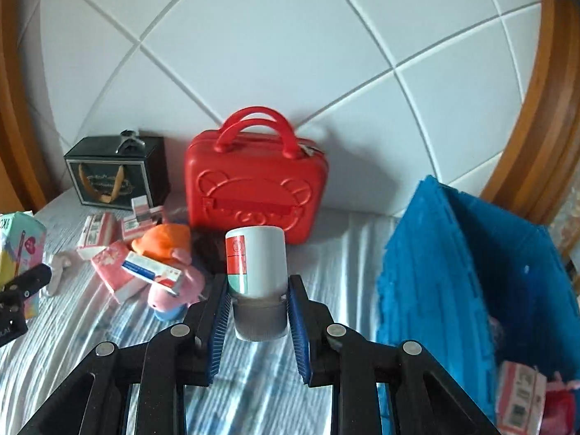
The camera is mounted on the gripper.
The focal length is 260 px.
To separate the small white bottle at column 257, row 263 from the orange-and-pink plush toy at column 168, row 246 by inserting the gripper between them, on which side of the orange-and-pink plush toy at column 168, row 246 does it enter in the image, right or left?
right
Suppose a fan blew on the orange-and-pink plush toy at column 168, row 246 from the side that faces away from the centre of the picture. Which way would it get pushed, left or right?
right
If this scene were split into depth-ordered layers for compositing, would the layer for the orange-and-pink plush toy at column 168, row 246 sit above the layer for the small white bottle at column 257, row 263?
no
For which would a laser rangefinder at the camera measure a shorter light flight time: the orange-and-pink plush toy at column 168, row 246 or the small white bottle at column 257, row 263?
the small white bottle
